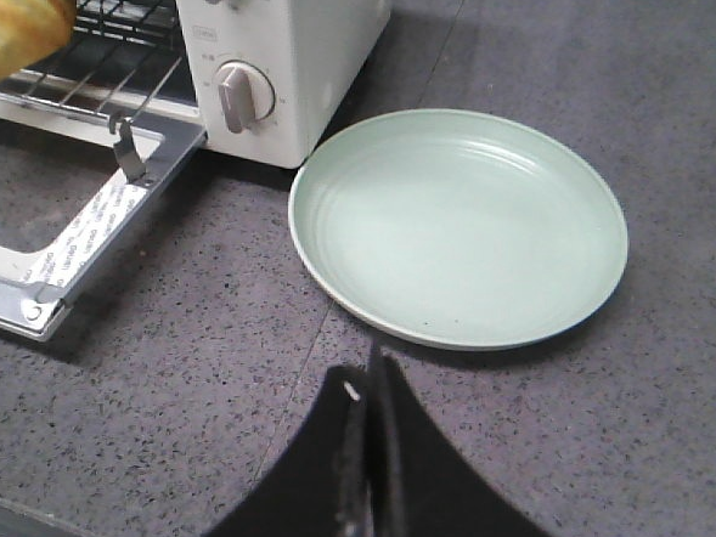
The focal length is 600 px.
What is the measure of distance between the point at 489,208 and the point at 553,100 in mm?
150

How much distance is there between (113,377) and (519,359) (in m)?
0.208

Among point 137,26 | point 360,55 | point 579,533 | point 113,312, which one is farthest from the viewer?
point 137,26

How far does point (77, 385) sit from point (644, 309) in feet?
1.004

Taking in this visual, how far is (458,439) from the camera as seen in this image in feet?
0.946

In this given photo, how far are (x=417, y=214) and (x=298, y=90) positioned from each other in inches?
4.31

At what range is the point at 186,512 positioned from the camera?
0.863 feet

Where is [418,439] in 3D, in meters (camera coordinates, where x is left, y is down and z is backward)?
(-0.009, 0.024, -0.085)

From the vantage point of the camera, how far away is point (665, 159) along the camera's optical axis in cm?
43.1

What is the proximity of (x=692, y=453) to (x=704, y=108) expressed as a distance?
30.8 centimetres

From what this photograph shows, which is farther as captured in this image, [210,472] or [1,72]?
[1,72]

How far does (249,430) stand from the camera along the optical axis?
0.944 ft

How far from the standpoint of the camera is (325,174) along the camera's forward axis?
1.258ft

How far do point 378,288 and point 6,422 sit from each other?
0.643 ft

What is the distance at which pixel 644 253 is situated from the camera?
1.216 feet

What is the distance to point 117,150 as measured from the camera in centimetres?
32.7

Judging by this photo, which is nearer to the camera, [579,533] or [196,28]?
[579,533]

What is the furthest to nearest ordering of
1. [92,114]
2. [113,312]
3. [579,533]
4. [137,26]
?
[137,26], [92,114], [113,312], [579,533]

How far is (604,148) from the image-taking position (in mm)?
438

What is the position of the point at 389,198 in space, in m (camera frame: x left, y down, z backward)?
(-0.021, -0.046, -0.390)

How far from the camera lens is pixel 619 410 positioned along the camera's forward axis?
301 mm

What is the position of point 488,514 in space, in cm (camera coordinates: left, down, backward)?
(-1.4, 2.7, -6.8)

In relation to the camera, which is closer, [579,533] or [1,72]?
[579,533]
